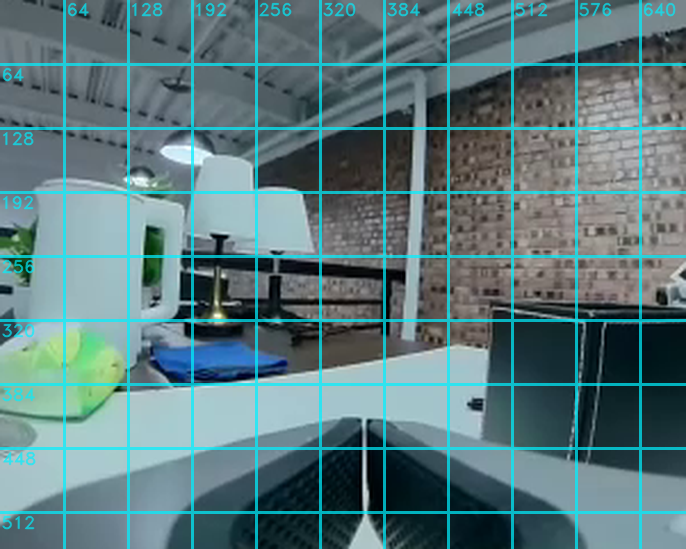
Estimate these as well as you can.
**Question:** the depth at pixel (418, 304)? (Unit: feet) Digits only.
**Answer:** 8.9

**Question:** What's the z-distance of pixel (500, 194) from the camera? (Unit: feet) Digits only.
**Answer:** 7.5

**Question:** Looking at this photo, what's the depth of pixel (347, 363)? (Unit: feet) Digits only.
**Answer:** 1.9

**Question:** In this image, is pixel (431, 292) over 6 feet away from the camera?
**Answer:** yes

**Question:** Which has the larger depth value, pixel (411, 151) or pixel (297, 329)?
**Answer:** pixel (411, 151)

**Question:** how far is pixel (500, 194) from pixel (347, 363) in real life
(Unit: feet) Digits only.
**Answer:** 7.2

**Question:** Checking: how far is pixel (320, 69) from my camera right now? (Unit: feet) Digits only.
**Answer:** 10.1

